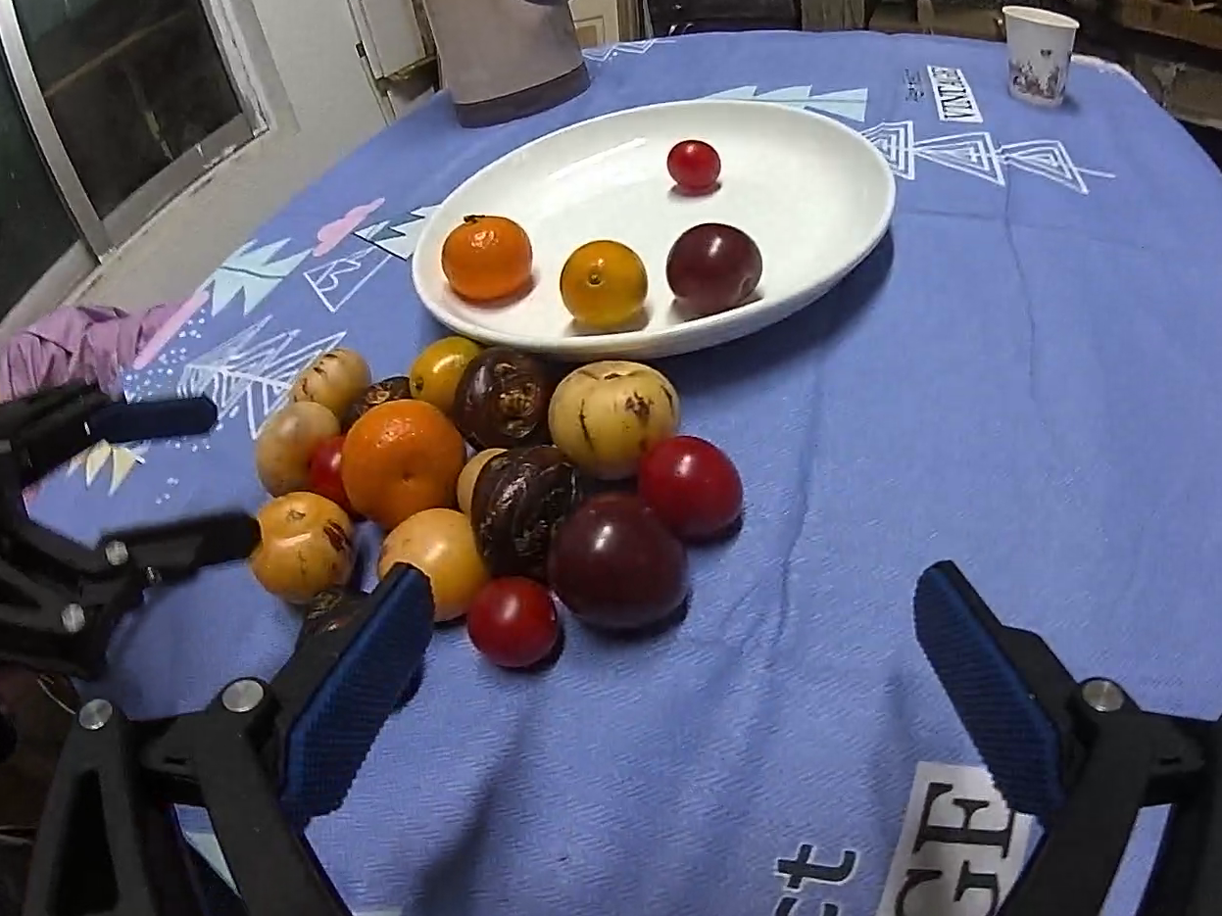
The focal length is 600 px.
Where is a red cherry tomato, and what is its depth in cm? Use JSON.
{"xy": [689, 481], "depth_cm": 17.7}
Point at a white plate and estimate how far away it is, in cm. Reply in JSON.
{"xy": [804, 184], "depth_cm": 32.8}
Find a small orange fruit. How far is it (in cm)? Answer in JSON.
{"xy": [487, 260], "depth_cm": 27.5}
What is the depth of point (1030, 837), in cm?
10.3
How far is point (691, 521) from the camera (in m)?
0.18
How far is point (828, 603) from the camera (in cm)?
16.6
